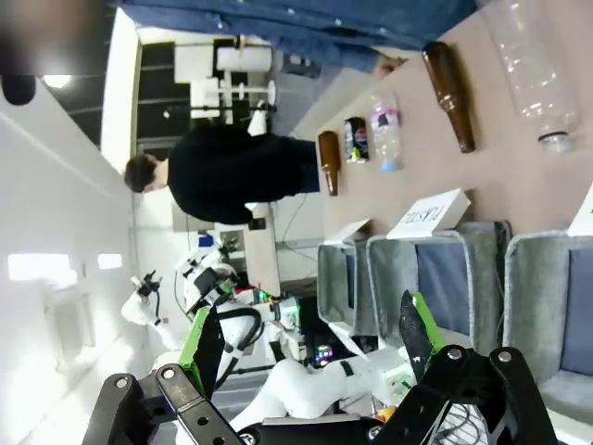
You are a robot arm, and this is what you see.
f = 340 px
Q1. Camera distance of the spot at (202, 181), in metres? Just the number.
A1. 1.28

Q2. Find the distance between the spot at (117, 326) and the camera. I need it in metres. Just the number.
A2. 3.67

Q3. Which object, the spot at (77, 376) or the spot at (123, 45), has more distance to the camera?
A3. spot at (123, 45)

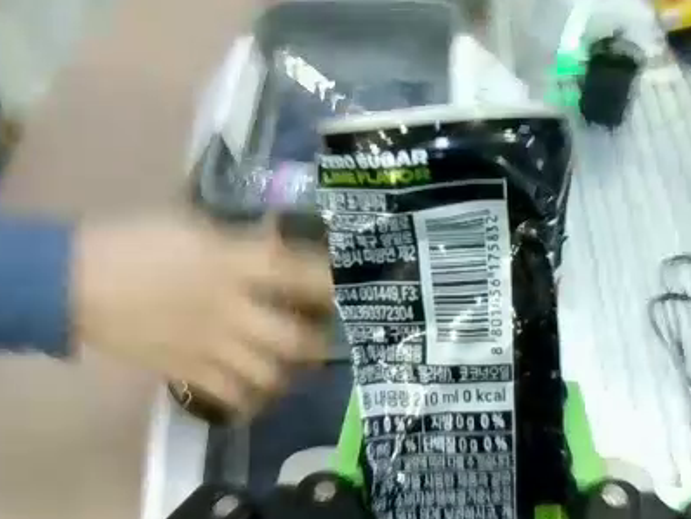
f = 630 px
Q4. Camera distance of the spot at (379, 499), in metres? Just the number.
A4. 0.12

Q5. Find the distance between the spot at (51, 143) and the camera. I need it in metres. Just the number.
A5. 0.74

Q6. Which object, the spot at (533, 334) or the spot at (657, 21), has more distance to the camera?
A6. spot at (657, 21)

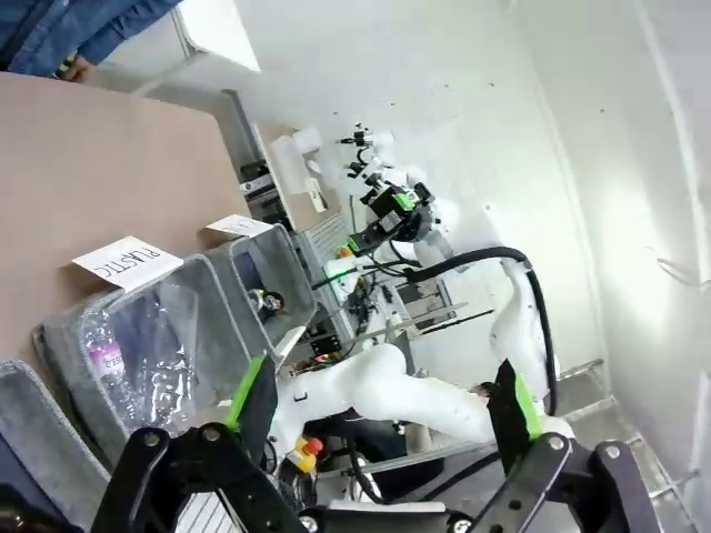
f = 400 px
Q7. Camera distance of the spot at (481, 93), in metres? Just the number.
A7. 3.19

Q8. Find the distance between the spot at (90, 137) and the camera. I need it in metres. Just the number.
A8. 0.51

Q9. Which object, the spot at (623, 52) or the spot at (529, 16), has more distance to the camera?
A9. spot at (529, 16)

